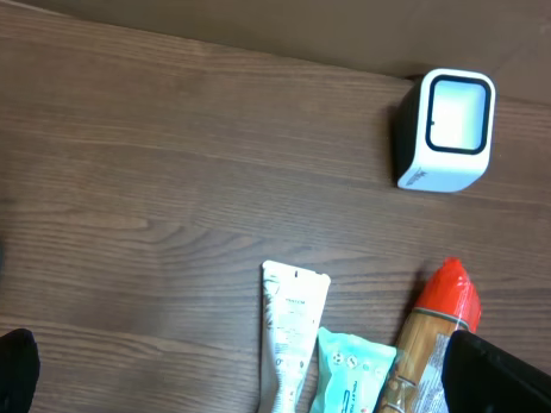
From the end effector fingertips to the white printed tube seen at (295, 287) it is 33 centimeters.
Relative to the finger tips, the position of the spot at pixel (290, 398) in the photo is lower.
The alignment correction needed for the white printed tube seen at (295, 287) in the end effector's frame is 7 centimeters right and 18 centimeters down.
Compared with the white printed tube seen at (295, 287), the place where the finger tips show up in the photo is lower.
